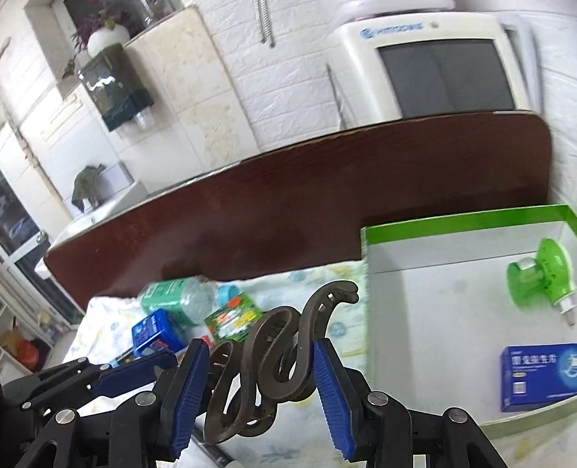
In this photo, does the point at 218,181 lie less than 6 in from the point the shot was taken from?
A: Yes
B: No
B: No
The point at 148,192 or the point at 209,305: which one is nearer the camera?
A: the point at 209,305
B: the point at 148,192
A: the point at 209,305
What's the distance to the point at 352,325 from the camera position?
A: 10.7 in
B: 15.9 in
A: 10.7 in
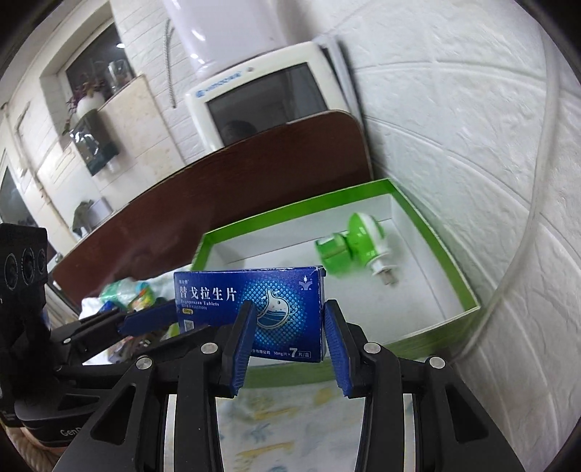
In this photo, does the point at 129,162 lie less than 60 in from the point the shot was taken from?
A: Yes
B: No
A: Yes
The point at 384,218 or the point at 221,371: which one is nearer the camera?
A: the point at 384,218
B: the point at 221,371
B: the point at 221,371
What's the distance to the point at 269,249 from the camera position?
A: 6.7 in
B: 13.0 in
B: 13.0 in
